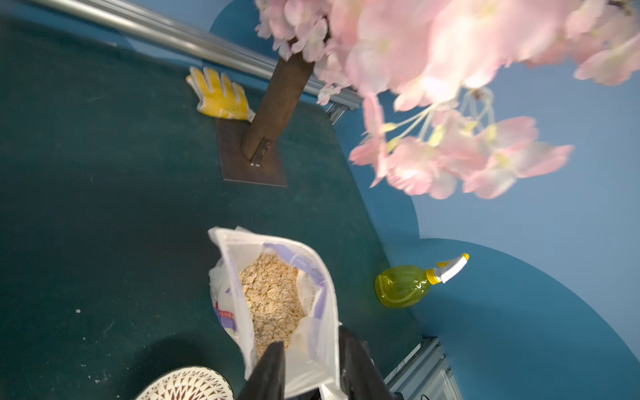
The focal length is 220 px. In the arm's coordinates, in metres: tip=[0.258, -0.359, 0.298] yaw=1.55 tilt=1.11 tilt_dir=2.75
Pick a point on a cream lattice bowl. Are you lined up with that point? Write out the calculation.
Cream lattice bowl: at (192, 382)
Where the gripper would land if it went straight down: (188, 350)
Offset right in the image ≈ 0.005 m
Offset up in the image ≈ -0.030 m
Image right, in the arm's axes = (cos(yaw), sin(yaw)) = (cos(1.55), sin(1.55)) = (0.021, 1.000)
Image up, in the arm's axes = (-sin(yaw), cos(yaw)) = (-1.000, 0.021)
Move = offset right × image right + offset up × image up = 0.005 × (0.021, 1.000) + (-0.030) × (-1.000, 0.021) = (0.030, 0.004) m
Target = tip + move = (0.258, -0.359) + (0.030, 0.004) = (0.288, -0.355) m
Distance to move = √(0.030² + 0.004²) = 0.030 m
Lined up (within 0.02 m)? 0.030 ≥ 0.02, so no
